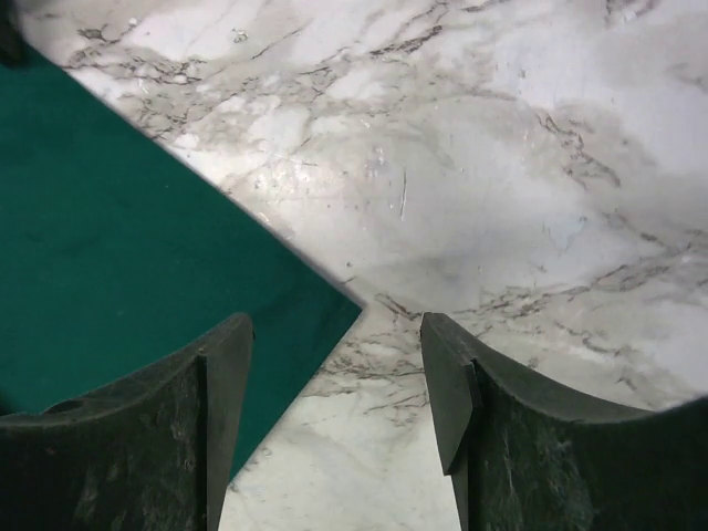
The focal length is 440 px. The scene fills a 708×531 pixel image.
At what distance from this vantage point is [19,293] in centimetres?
26.3

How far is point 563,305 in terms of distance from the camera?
0.188 metres

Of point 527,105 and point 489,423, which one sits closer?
point 489,423

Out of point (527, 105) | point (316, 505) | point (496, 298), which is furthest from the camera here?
point (316, 505)

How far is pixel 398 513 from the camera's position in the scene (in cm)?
23.4

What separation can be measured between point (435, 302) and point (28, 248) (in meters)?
0.236

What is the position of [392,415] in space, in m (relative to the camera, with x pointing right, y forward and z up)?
(0.018, 0.221, -0.075)

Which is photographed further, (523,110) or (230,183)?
(230,183)

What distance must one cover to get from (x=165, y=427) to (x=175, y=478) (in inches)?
0.49

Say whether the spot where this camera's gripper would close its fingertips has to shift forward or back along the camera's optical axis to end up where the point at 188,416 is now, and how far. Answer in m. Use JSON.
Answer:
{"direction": "back", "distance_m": 0.060}

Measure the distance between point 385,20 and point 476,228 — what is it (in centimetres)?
9.5

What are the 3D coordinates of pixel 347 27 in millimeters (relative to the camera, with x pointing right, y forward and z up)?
(-3, 184, 102)

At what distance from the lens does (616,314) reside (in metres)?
0.183

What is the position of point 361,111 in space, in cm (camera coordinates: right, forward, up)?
(0.2, 19.1, 6.9)

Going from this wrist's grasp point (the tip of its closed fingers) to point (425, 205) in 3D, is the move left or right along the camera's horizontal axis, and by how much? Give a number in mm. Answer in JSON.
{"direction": "right", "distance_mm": 37}

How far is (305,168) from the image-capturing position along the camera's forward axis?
203 mm

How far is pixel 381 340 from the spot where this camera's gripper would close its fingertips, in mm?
69

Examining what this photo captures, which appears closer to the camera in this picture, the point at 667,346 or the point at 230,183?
the point at 667,346

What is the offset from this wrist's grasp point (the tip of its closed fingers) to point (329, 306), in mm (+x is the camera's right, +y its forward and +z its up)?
(-6, 65, -1)

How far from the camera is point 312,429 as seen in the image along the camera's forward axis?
0.771 ft

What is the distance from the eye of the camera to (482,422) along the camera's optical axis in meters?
0.084

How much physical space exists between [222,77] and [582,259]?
0.592ft

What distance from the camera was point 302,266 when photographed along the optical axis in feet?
0.699

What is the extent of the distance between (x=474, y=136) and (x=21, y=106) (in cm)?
23.7

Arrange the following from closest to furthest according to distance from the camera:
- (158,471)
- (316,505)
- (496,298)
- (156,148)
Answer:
(158,471) < (496,298) < (156,148) < (316,505)

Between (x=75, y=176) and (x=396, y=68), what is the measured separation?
180mm

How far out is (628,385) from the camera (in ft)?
0.620
